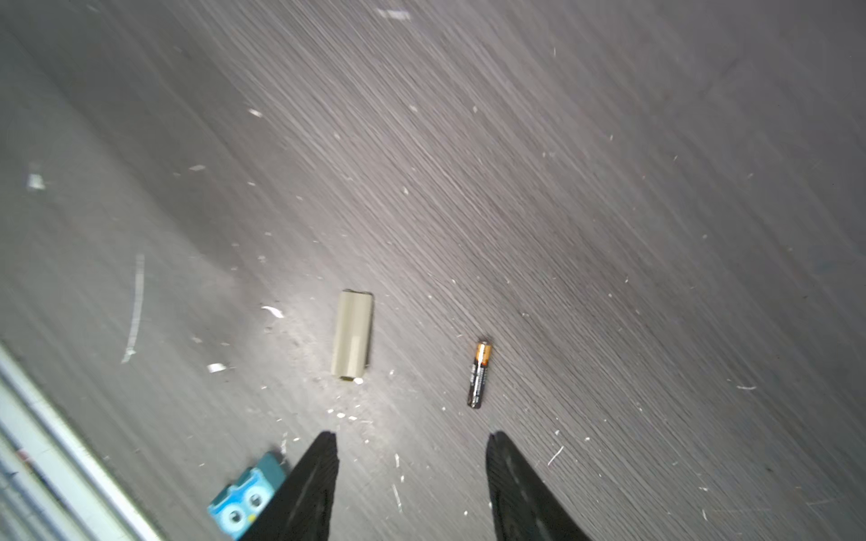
Tell me the width of the beige plastic battery cover located at (350, 336) in the real world.
=> roughly 0.026 metres
What's the range from the camera to the beige plastic battery cover located at (350, 336)?
=> roughly 0.216 metres
So how far away from us is the small black-and-gold battery located at (479, 375) in this picture?
=> roughly 0.209 metres
